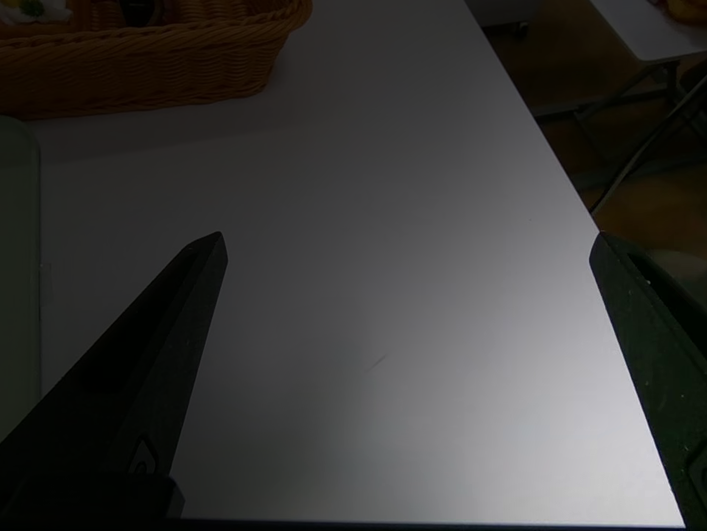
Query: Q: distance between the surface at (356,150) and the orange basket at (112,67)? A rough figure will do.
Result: The 3D distance between the surface at (356,150) and the orange basket at (112,67) comes to 19 centimeters.
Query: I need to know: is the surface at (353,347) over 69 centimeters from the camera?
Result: No.
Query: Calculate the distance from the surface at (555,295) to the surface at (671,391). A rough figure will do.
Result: From the surface at (555,295) to the surface at (671,391) it is 27 centimeters.
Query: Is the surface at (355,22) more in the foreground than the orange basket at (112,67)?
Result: No.
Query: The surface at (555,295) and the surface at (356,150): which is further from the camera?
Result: From the camera's viewpoint, the farther of the surface at (555,295) and the surface at (356,150) is the surface at (356,150).
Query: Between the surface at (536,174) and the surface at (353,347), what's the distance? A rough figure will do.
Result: The 3D distance between the surface at (536,174) and the surface at (353,347) comes to 22 centimeters.
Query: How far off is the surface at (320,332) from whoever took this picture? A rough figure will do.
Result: In camera coordinates, the surface at (320,332) has a depth of 31 centimeters.
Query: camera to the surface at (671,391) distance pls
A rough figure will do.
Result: The surface at (671,391) has a depth from the camera of 9 centimeters.
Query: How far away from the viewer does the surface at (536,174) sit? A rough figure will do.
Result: Along the camera's viewing axis, the surface at (536,174) is 40 centimeters out.
